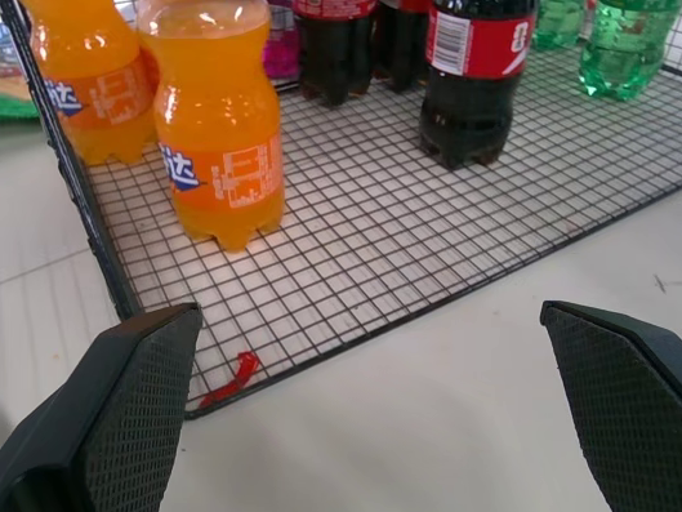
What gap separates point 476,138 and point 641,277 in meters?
0.127

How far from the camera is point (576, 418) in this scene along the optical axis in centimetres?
9.3

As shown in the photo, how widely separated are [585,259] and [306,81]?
245mm

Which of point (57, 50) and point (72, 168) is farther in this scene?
point (57, 50)

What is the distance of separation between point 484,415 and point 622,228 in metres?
0.156

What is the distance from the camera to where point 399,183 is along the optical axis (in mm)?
317

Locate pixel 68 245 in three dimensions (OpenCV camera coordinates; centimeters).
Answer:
(-15.0, -0.6, 27.1)

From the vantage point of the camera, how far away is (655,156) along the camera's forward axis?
13.58 inches

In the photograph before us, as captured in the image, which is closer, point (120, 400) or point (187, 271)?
point (120, 400)

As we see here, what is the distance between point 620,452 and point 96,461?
76 mm

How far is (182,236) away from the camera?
0.903 feet

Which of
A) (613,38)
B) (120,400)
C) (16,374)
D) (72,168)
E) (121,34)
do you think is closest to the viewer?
(120,400)

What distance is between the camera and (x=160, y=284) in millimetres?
248

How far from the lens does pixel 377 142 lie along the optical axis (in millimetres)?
354

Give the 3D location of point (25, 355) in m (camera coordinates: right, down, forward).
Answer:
(-0.141, 0.044, 0.217)

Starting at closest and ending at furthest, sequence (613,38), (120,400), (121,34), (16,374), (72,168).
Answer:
(120,400)
(72,168)
(16,374)
(121,34)
(613,38)

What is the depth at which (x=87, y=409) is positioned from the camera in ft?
0.202

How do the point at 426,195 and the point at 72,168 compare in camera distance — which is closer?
the point at 72,168

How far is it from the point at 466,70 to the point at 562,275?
5.26 inches

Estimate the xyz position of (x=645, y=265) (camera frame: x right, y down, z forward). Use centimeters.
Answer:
(15.7, 0.5, 26.2)

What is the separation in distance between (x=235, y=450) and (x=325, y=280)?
0.311 feet

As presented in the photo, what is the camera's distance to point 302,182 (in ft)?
1.031

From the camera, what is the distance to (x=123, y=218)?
286 millimetres
